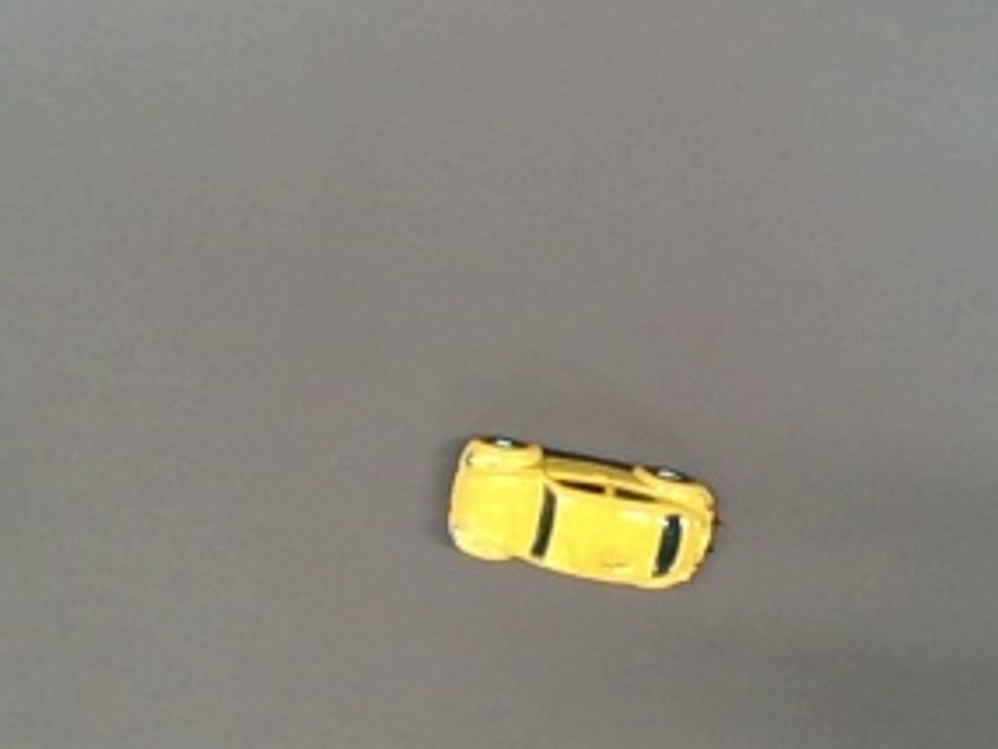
[request] Checking: how far is the car from my camera right now (mm)? No need to be exact.
[reply] ~526 millimetres.
[request] Is the car's width under 26 millimetres?
[reply] No.
[request] Need to know how long the car is before moving on. Report lengths in mm. No need to be exact.
[reply] ~107 millimetres.
